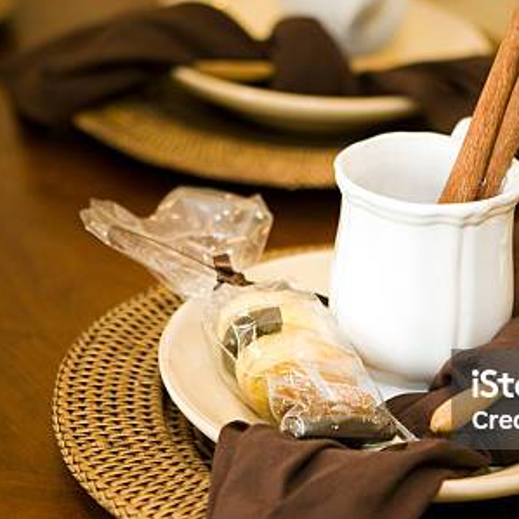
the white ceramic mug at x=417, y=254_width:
8.0 centimeters.
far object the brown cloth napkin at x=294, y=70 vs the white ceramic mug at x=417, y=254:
The brown cloth napkin.
